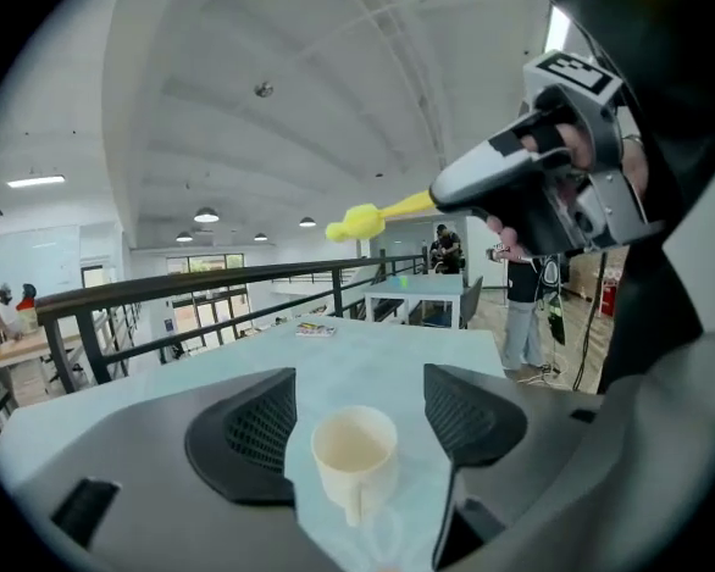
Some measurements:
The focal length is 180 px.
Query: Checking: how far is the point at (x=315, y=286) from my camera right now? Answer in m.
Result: 6.827 m
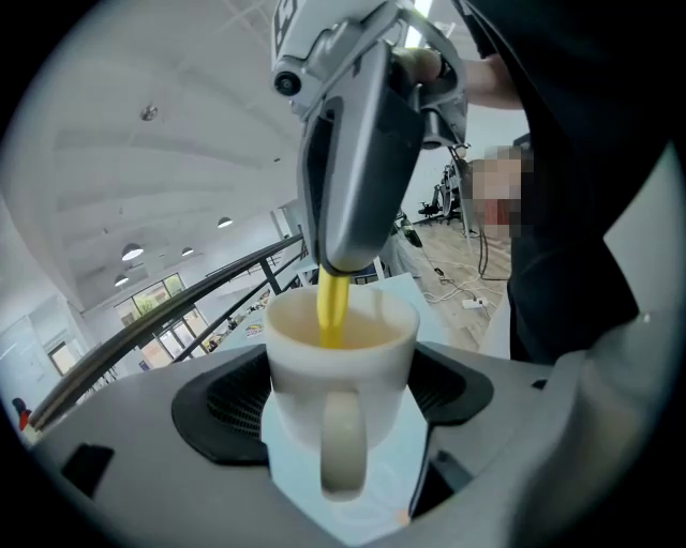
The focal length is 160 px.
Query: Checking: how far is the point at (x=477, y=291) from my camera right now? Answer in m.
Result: 1.522 m
